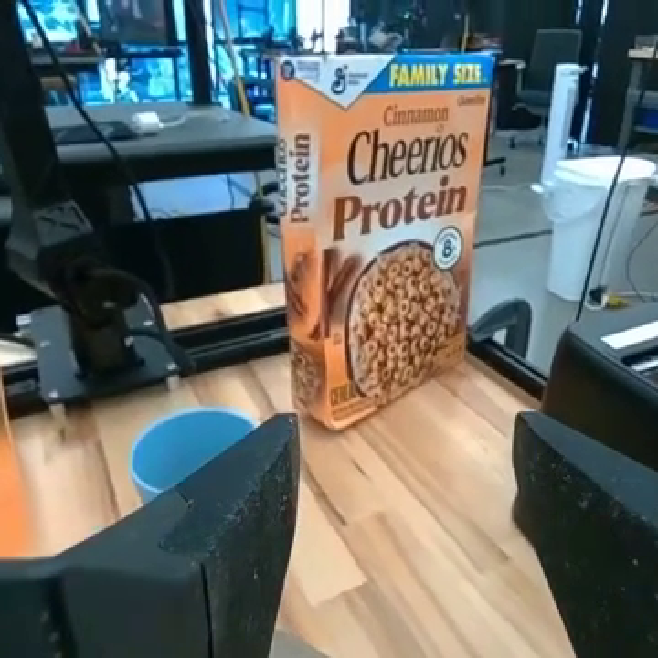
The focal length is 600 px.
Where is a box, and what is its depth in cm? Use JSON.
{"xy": [381, 112], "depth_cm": 44.1}
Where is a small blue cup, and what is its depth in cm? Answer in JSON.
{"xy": [189, 437], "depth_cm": 37.7}
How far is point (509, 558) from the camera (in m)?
0.41
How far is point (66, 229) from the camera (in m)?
0.49
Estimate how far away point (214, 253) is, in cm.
151.4
